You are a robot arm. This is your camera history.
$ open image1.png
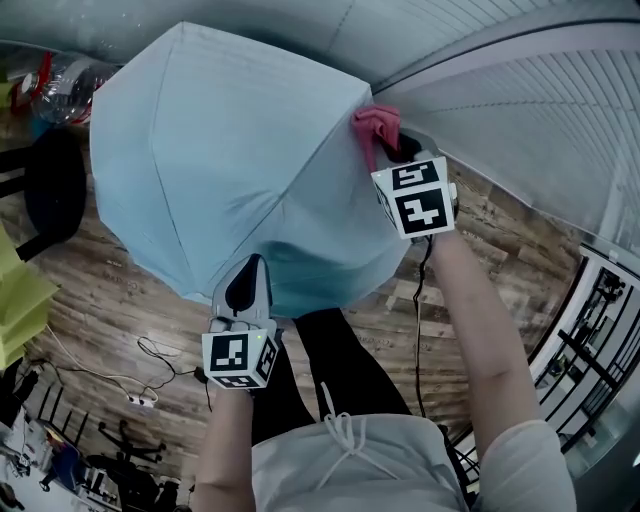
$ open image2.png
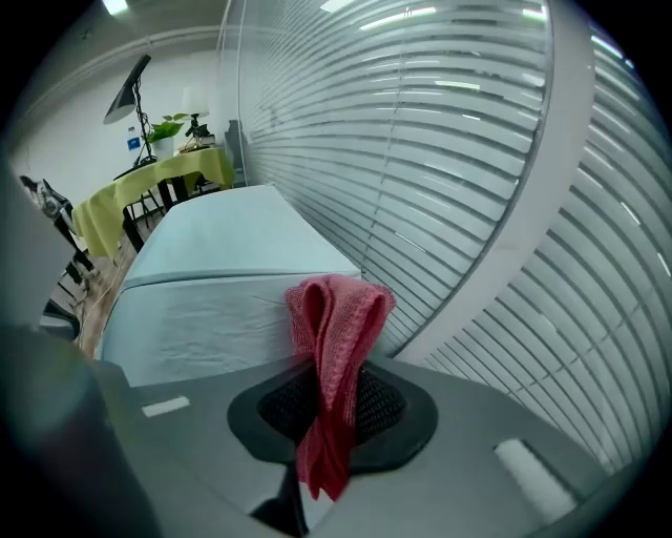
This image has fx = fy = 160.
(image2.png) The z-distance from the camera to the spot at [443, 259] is 18.1 centimeters.
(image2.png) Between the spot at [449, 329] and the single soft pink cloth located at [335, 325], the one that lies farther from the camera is the spot at [449, 329].
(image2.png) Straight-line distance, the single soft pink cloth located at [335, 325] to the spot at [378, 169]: 22.3 centimeters.
